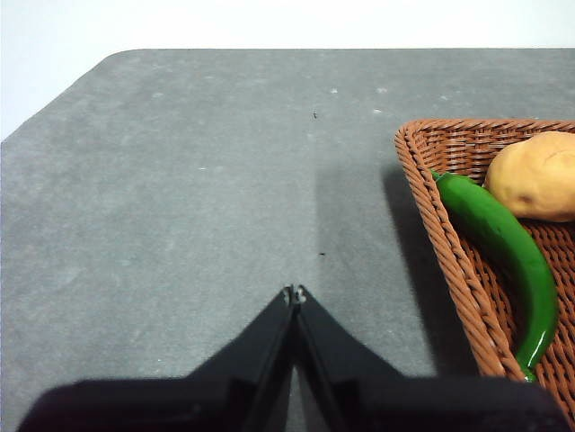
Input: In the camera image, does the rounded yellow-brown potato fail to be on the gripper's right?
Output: no
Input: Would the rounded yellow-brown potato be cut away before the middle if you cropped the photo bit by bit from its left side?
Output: no
